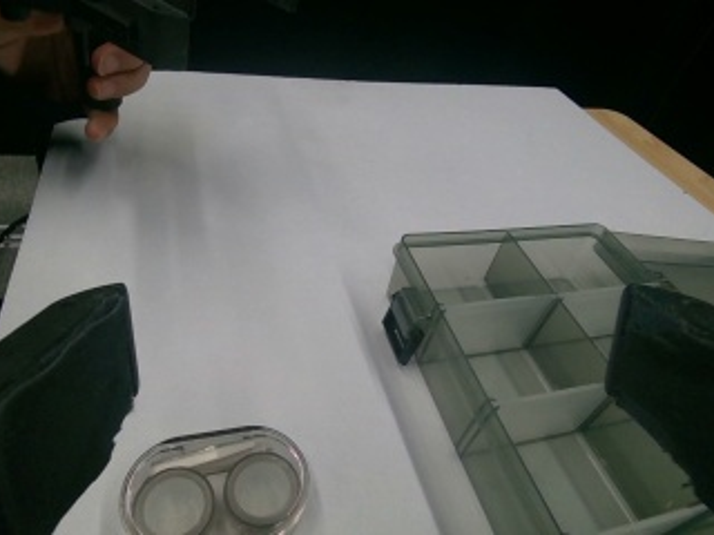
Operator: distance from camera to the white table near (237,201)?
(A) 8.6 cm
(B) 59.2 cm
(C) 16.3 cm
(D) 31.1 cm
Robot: (D) 31.1 cm
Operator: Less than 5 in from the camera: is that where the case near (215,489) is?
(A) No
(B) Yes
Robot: (A) No
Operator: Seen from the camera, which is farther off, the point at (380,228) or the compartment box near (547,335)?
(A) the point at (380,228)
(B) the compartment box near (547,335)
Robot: (A) the point at (380,228)
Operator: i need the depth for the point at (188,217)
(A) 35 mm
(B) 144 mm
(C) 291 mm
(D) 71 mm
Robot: (C) 291 mm
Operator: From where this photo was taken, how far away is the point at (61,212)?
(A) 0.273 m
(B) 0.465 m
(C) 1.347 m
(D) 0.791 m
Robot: (A) 0.273 m
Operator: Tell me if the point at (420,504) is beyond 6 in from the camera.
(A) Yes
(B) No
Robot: (A) Yes
